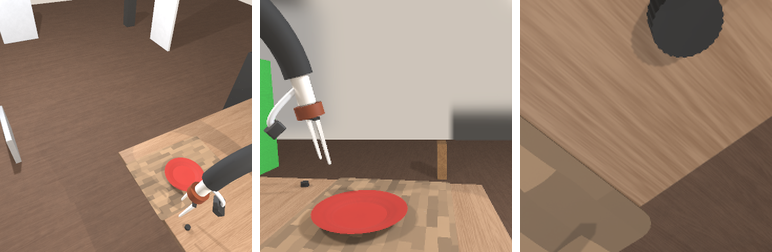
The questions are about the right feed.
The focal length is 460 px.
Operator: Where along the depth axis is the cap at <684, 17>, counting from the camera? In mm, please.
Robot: 141
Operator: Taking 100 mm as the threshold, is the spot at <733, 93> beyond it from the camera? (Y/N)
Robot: Y
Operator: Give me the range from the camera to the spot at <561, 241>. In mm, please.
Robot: 205
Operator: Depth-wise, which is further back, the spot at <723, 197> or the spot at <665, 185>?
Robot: spot at <723, 197>
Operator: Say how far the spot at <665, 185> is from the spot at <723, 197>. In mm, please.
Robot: 983
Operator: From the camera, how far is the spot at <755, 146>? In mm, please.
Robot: 1070
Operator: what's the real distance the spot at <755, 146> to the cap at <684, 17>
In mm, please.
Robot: 959
